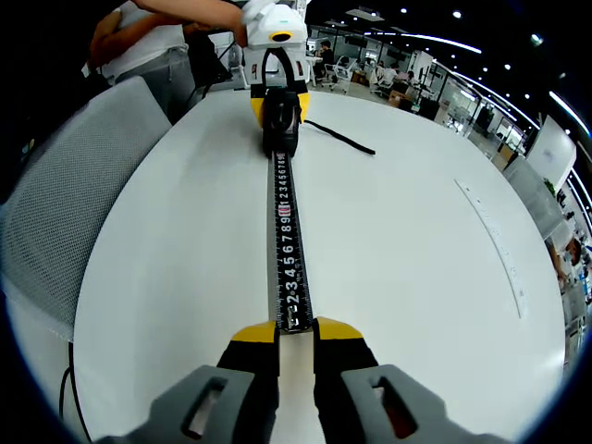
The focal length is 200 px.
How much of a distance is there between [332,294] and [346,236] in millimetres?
60

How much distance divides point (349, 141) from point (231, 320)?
30.2 centimetres

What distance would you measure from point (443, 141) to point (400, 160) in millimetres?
338

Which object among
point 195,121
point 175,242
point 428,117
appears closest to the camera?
point 175,242

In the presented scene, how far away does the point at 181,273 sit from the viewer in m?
0.142

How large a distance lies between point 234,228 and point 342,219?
4.19 inches

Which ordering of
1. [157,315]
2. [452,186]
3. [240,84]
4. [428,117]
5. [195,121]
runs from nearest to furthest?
[157,315] → [452,186] → [195,121] → [240,84] → [428,117]

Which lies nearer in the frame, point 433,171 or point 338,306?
point 338,306

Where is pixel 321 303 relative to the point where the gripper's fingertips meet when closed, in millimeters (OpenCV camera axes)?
(13, -4, 17)

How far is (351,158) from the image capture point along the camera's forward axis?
10.62 inches

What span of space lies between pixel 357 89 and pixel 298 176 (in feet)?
17.990

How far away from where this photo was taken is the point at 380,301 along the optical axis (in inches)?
5.77

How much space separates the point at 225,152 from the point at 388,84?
5.585m

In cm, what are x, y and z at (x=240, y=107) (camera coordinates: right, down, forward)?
(-13.2, -27.4, 37.1)

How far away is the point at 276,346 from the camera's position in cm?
7.7

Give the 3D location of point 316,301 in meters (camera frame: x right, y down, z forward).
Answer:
(0.014, 0.056, 0.144)

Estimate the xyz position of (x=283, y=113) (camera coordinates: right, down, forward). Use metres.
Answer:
(-0.019, -0.137, 0.205)

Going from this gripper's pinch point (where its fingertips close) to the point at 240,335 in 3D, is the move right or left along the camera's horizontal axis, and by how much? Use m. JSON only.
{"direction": "left", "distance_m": 0.032}

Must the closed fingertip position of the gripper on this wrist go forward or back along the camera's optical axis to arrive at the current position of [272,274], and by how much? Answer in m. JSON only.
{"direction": "forward", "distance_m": 0.028}

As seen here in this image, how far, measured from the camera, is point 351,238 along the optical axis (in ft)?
0.598

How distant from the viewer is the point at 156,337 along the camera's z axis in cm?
10.5

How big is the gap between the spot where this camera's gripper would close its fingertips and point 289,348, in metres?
0.025

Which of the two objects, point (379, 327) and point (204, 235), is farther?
point (204, 235)

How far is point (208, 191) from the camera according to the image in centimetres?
20.1

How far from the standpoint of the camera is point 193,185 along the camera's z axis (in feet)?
0.672

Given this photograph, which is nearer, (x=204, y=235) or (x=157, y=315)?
(x=157, y=315)

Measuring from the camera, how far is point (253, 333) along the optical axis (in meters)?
0.084
